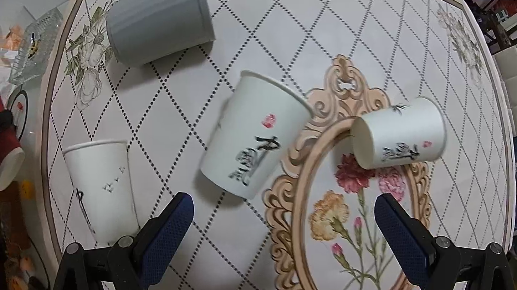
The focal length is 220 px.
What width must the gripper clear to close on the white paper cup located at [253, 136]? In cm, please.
approximately 5.8 centimetres
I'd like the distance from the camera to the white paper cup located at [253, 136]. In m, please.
approximately 0.156 metres
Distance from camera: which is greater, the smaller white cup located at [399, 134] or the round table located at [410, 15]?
the round table
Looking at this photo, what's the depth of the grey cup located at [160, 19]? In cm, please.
approximately 15.3 centimetres
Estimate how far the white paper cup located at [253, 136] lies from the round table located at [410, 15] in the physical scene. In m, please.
approximately 0.345 metres
